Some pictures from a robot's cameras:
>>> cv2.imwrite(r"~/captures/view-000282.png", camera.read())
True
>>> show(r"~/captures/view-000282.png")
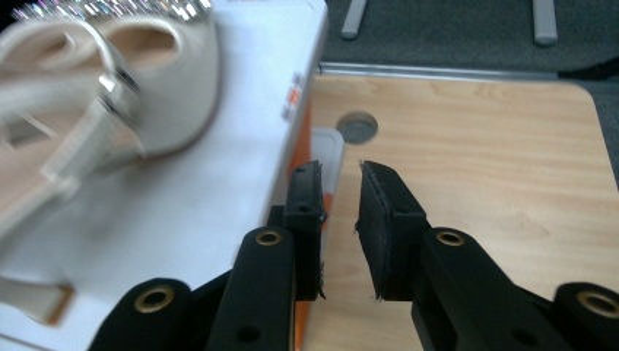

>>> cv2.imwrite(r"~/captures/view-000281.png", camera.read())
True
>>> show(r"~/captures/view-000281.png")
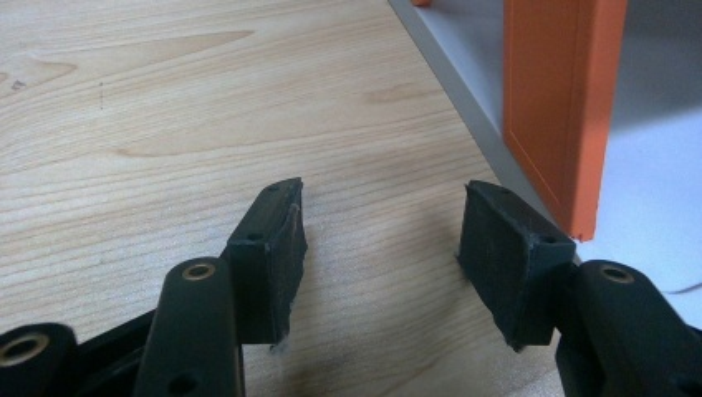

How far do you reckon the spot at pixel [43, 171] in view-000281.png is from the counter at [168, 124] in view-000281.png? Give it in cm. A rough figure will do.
About 4 centimetres.
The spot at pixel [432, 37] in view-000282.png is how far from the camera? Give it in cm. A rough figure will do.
About 126 centimetres.
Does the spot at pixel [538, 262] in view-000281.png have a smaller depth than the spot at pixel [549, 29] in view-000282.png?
Yes.
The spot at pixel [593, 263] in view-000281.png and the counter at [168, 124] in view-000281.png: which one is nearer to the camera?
The spot at pixel [593, 263] in view-000281.png.
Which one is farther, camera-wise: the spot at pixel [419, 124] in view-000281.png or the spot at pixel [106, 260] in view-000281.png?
The spot at pixel [419, 124] in view-000281.png.
